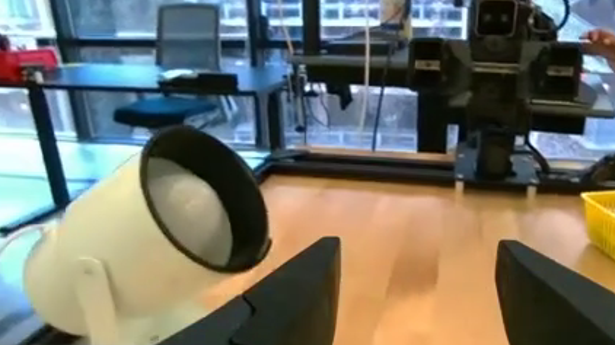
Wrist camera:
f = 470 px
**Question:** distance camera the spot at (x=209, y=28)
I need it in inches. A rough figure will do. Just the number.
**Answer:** 127

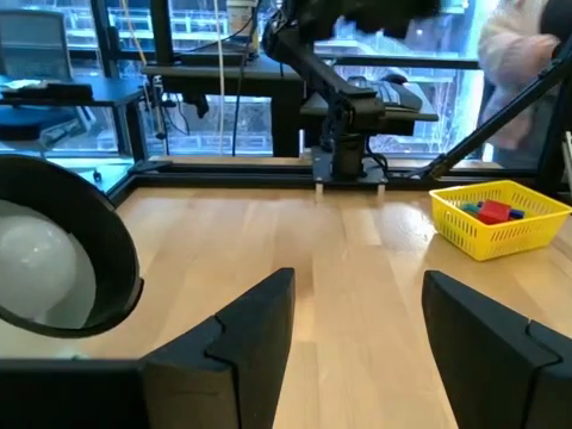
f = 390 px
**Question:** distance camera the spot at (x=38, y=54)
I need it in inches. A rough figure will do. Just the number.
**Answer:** 107

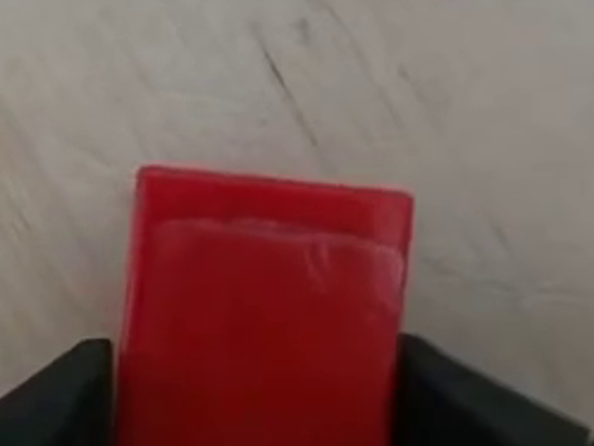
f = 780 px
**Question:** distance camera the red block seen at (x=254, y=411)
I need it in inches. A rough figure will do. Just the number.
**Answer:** 4

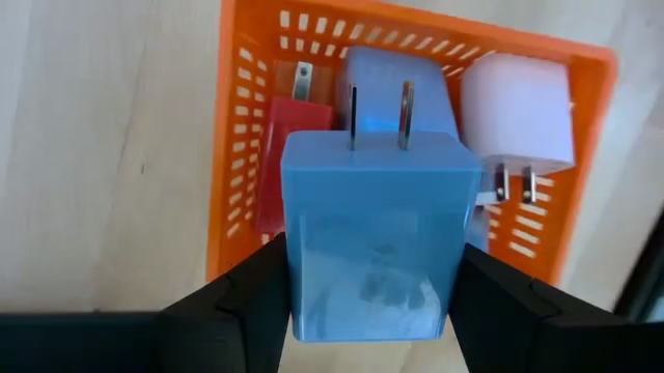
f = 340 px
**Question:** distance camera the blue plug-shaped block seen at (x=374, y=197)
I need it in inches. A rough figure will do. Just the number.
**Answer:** 3

